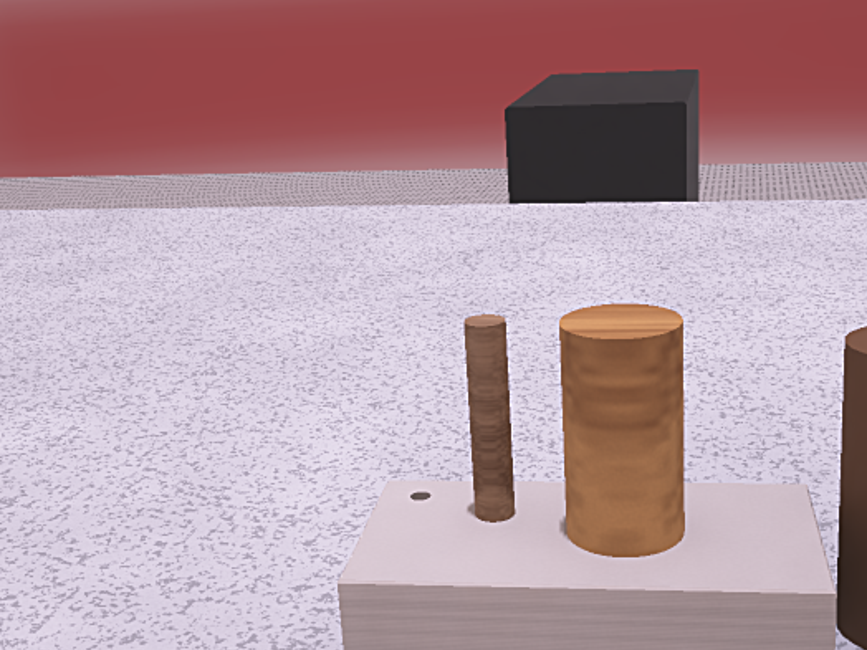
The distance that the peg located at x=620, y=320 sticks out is 4.3 centimetres.
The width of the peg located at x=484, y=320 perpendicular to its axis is 0.8 centimetres.
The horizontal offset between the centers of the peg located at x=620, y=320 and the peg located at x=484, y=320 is 2.8 centimetres.
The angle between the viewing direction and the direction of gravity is 73 deg.
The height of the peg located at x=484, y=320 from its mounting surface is 4.2 centimetres.
